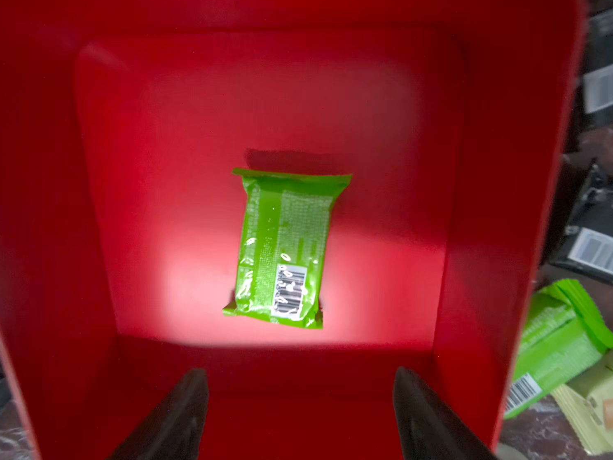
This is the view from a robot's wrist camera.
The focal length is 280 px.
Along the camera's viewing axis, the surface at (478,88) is 120 mm out.
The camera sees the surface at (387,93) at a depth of 127 mm.
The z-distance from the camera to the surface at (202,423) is 93 mm.
